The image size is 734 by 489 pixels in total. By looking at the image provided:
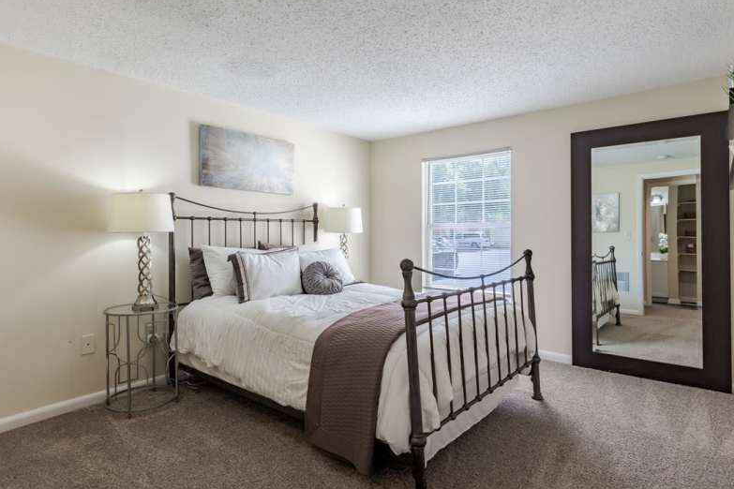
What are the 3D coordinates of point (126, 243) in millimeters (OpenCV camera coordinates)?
(-1754, -12, 3034)

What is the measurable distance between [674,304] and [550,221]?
1.09 m

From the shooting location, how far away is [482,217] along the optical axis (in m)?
4.60

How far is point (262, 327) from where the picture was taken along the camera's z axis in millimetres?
2602

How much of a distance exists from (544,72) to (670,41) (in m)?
0.70

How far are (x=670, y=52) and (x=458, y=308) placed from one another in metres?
2.19

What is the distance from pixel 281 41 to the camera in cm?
250

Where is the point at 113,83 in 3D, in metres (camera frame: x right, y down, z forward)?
(-1.82, -1.15, 2.94)

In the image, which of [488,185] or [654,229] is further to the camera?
[488,185]

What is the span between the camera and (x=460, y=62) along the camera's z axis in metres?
2.87

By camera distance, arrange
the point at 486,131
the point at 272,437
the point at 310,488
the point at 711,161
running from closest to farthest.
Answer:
1. the point at 310,488
2. the point at 272,437
3. the point at 711,161
4. the point at 486,131

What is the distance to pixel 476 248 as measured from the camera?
4.66 m

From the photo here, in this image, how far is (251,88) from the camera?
3.29 meters

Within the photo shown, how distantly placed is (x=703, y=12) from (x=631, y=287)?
213 cm

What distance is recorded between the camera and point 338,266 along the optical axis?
395 cm

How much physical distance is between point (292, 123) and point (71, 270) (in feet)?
7.75

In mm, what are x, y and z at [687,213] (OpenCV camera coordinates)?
(2381, -244, 3438)

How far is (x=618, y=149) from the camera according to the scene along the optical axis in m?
3.72

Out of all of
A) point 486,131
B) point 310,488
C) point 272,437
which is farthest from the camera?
point 486,131

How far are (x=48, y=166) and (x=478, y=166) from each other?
376cm

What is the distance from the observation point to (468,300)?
331 cm

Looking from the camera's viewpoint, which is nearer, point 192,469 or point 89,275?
point 192,469

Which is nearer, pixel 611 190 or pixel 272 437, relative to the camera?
pixel 272 437
